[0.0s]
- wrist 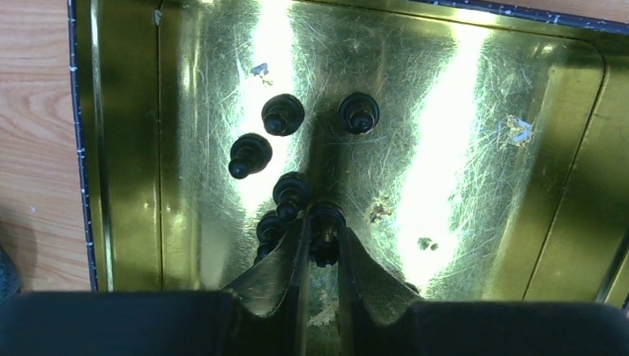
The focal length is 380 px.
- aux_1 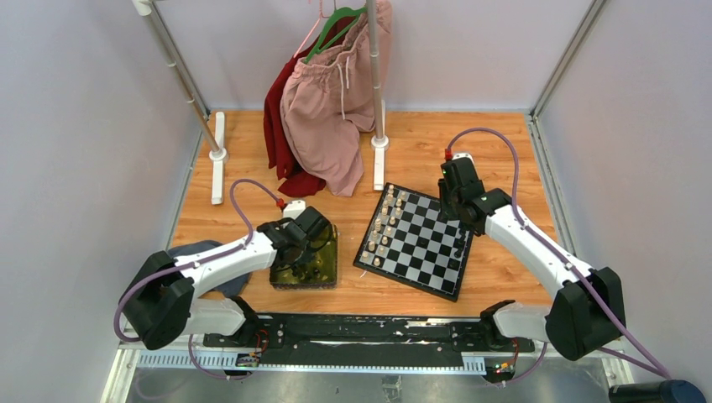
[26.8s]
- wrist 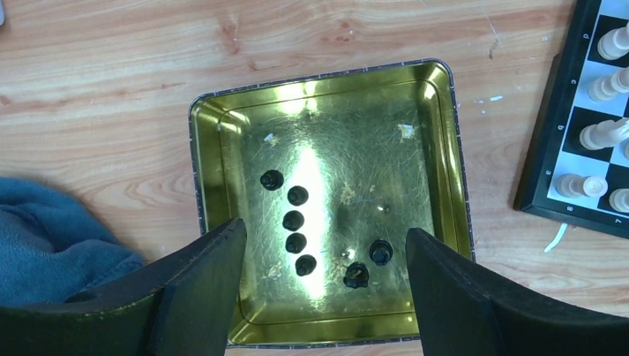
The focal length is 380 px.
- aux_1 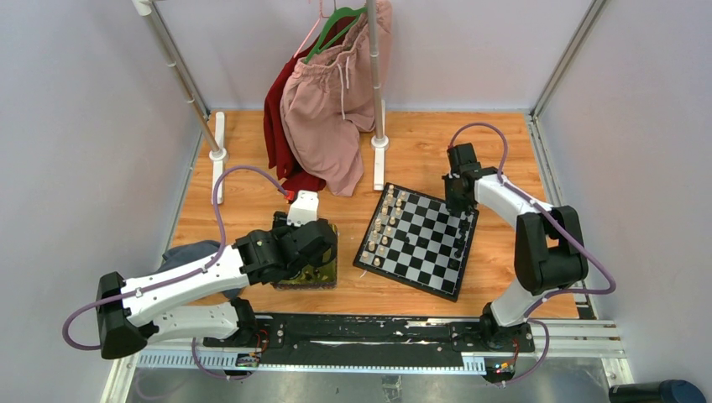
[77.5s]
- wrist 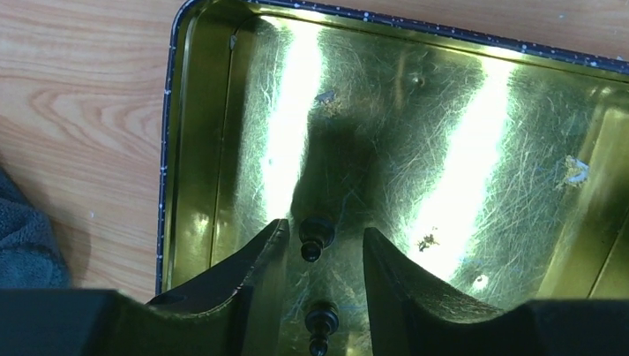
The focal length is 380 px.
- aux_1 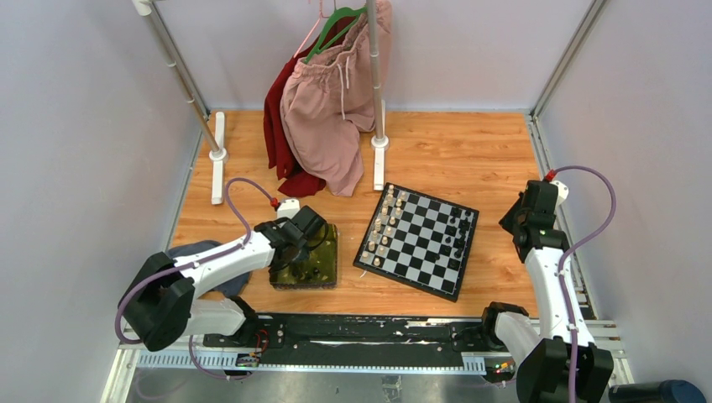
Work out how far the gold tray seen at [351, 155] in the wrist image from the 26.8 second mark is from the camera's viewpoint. About 0.286 m.
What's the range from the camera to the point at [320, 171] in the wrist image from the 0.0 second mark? About 0.158 m.
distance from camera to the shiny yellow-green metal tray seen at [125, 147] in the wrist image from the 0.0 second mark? About 0.131 m.
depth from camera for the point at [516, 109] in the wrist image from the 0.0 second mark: About 0.145 m.
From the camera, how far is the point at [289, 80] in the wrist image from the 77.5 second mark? About 0.150 m.
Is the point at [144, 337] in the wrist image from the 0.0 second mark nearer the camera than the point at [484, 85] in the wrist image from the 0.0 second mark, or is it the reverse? The point at [144, 337] in the wrist image from the 0.0 second mark.
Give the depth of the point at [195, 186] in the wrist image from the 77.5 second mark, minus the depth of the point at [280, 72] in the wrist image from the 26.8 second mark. -0.161 m.
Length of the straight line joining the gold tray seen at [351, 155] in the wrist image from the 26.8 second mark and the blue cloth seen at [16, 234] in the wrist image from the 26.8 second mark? About 0.243 m.
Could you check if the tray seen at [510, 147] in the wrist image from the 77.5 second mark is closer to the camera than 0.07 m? Nope.
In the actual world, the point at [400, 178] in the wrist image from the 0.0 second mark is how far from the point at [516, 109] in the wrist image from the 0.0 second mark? About 0.051 m.
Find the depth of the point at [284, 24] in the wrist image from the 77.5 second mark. About 0.144 m.
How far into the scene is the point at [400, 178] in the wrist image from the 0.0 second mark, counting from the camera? About 0.156 m.
